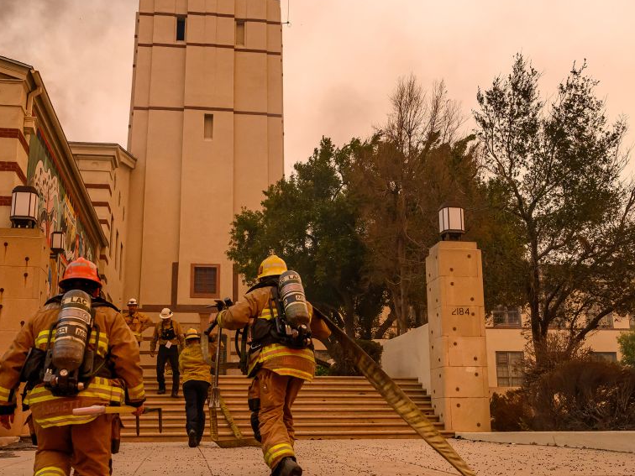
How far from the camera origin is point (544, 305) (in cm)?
2238

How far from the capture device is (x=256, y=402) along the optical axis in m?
5.59

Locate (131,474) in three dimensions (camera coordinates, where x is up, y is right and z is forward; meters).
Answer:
(-2.35, -1.84, 6.36)

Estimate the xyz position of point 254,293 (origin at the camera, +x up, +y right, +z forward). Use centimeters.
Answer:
(-50, -57, 596)

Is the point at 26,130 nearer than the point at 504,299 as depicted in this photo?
Yes

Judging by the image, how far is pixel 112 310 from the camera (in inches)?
184

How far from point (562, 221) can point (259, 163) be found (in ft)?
65.0

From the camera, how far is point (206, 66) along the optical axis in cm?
3821

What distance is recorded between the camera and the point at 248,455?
856 centimetres

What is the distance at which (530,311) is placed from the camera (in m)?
23.4

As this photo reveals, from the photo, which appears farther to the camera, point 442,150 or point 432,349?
point 442,150

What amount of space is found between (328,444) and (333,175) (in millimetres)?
19566

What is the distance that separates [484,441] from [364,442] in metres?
2.45

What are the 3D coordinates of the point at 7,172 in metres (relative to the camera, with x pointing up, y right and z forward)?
(1.49, -7.02, 14.53)

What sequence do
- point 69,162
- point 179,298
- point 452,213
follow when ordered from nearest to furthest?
point 452,213 → point 69,162 → point 179,298

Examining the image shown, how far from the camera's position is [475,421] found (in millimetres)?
14279

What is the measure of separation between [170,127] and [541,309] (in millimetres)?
23205

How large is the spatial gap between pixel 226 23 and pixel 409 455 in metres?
35.1

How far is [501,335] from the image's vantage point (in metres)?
46.9

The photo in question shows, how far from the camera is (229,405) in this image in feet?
51.1

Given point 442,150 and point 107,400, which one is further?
point 442,150

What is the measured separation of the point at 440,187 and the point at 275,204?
9.80 metres

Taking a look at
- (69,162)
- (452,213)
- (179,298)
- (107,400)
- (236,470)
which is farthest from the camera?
(179,298)
